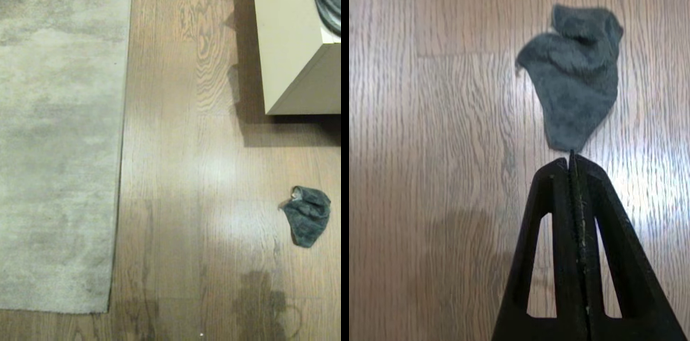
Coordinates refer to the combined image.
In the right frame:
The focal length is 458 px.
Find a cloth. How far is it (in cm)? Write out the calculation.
Position in the image: (577, 78)
Endpoints: (529, 75), (617, 83)
Size in pixels = √((617 - 529)² + (83 - 75)²) = 88 px
Real size ≈ 11.7 cm
Depth = focal length · real size / size in pixels = 458 · 11.7 / 88 = 60.9 cm
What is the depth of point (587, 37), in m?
0.55
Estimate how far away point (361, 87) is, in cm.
62.2
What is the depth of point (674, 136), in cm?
59.0
